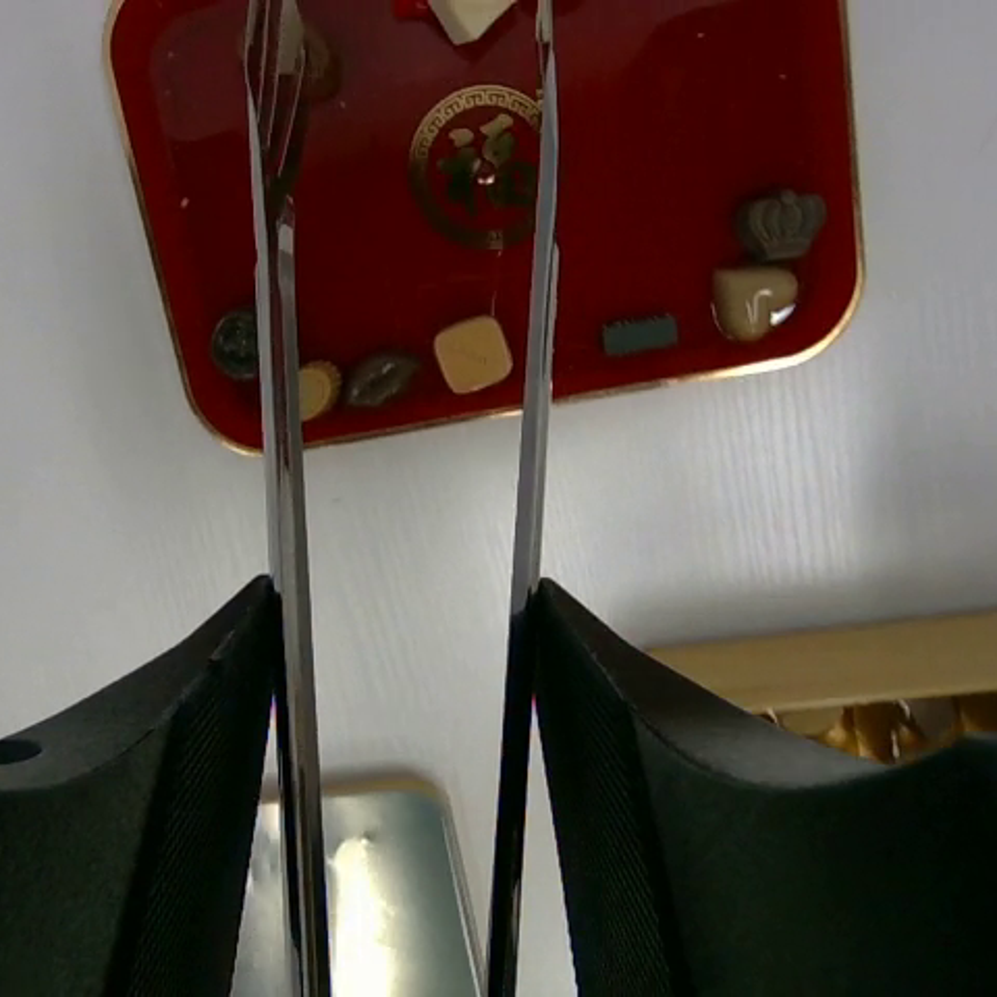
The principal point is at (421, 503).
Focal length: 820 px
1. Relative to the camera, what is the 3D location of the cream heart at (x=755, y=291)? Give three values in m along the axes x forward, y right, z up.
(0.282, 0.116, 0.073)
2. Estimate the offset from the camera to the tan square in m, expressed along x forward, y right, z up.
(0.292, 0.018, 0.054)
